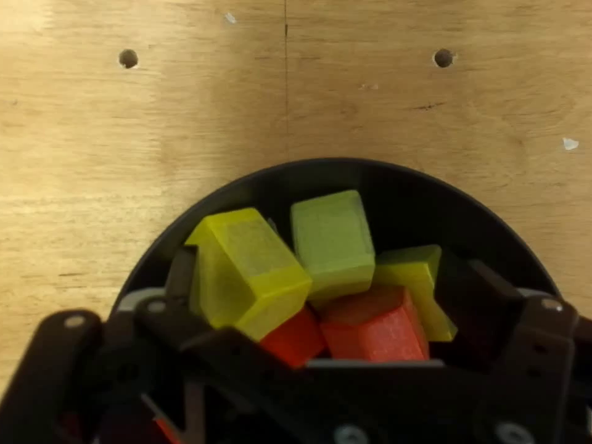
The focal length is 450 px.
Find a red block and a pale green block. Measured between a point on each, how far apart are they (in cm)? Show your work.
Red block: at (394, 337), depth ≈ 16.6 cm
Pale green block: at (329, 246), depth ≈ 17.5 cm
Offset in the image plane ≈ 3.9 cm
Depth offset = 17.5 − 16.6 = 0.9 cm
Distance = √(offset in the image plane² + depth offset²) = √(3.9² + 0.9²) = 4.0 cm
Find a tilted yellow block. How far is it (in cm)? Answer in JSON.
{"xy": [253, 252], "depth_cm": 16.4}
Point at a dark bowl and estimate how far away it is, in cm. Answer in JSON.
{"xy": [437, 215], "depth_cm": 17.1}
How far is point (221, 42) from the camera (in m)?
0.229
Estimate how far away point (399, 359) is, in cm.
16.5
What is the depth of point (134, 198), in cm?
22.5
